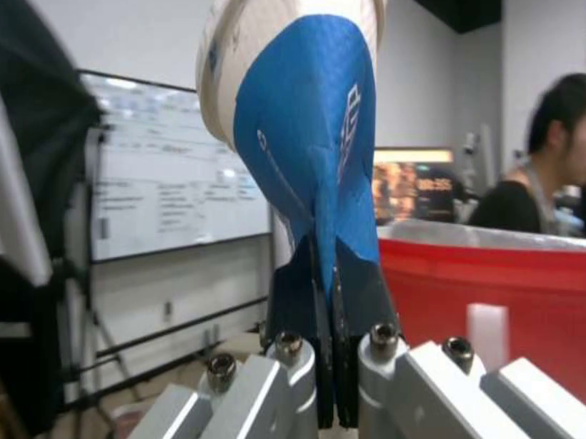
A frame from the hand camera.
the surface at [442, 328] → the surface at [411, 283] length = 3.8 cm
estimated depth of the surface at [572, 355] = 24.8 cm
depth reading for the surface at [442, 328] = 30.4 cm
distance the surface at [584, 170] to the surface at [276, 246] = 249.0 cm
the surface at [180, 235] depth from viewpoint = 250.4 cm
